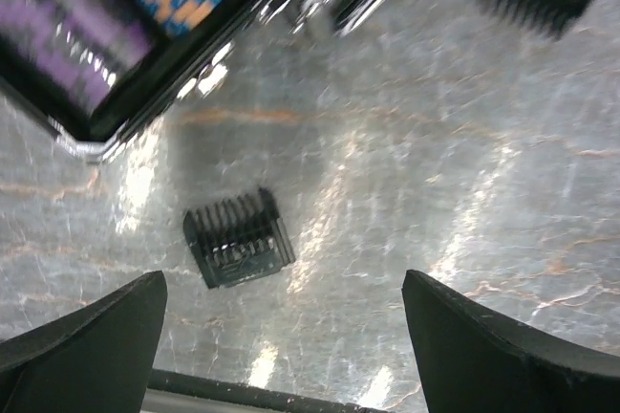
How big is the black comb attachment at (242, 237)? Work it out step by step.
Physical size ~ 5.0 cm
Endpoints: (193, 253), (284, 225)
Apparent size = sqrt((284 - 193)**2 + (253 - 225)**2) = 95 px
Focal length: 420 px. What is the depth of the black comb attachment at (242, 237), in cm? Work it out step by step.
Depth = focal length * physical size / apparent size = 420 * 5.0 / 95 = 22.1 cm
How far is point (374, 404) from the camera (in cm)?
28.3
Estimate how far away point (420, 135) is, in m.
0.21
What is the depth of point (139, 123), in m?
0.15
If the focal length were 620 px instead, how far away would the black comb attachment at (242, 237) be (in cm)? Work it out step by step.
Depth = focal length * physical size / apparent size = 620 * 5.0 / 95 = 32.6 cm
